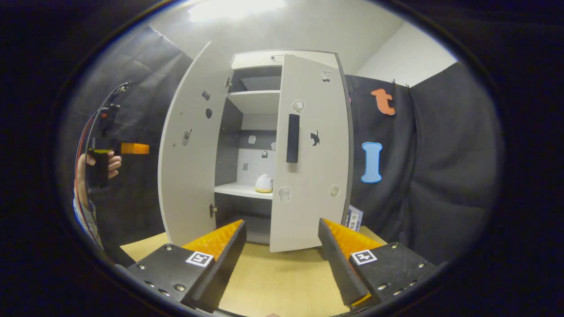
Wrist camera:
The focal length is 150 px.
How far away from the viewer does pixel (x=321, y=199) sit?
[1] 400mm
[2] 573mm
[3] 279mm
1
Estimate depth: pixel (x=337, y=99).
[1] 430mm
[2] 212mm
[3] 302mm
1
How far is pixel (x=172, y=232) from where the picture was taken?
[1] 109mm
[2] 237mm
[3] 516mm
2
